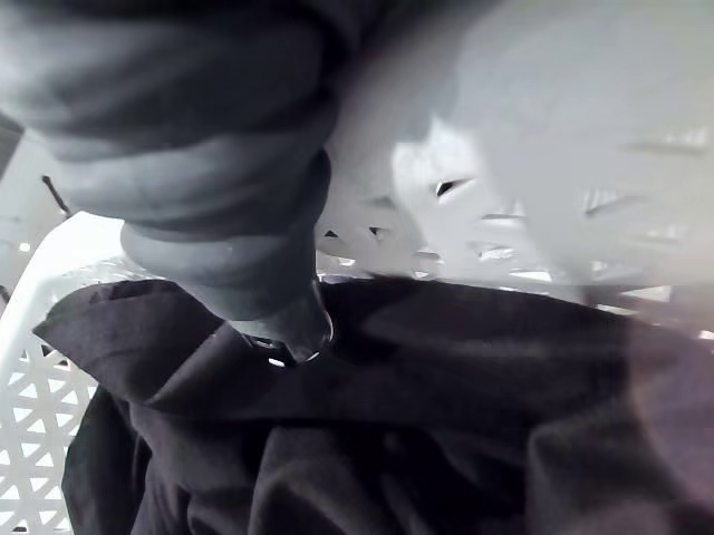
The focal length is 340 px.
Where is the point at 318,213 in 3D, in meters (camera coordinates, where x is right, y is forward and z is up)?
(-0.006, 0.066, 0.013)

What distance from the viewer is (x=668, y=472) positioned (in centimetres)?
7.0

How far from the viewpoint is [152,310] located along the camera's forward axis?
11.9cm

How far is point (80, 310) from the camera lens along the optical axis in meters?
0.130

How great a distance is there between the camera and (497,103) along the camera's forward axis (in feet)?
0.163

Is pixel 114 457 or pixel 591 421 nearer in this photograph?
pixel 591 421

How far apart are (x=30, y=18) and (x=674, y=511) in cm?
13.1

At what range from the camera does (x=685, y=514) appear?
0.068m

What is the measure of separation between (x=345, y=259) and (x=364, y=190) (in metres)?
0.030

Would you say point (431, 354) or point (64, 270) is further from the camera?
point (64, 270)

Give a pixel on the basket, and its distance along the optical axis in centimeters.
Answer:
[557, 113], 4.9 centimeters

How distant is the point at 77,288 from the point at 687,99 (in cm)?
19.3

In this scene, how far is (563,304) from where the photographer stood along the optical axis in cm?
8.5

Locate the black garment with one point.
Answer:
(368, 424)

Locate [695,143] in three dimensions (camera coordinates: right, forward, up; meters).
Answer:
(0.050, 0.047, 0.019)

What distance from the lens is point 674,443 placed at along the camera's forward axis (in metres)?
0.071

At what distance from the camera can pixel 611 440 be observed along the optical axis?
0.075 m

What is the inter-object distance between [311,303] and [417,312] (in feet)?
0.105

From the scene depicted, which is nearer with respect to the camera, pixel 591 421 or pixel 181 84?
pixel 181 84
